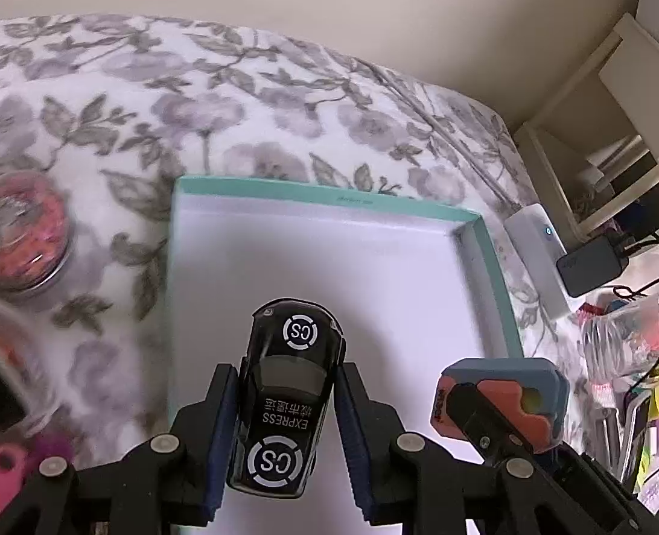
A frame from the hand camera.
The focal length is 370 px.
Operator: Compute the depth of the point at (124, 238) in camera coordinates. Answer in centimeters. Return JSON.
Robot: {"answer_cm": 19.2}
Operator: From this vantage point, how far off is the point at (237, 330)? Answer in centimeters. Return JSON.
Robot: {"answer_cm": 19.5}
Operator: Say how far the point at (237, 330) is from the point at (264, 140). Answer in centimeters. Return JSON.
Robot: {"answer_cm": 14.8}
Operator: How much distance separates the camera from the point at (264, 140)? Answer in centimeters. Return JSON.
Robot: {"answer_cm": 26.5}
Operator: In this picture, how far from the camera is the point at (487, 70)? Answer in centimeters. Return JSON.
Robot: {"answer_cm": 43.7}
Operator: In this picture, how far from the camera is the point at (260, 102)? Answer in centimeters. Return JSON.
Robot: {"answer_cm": 28.3}
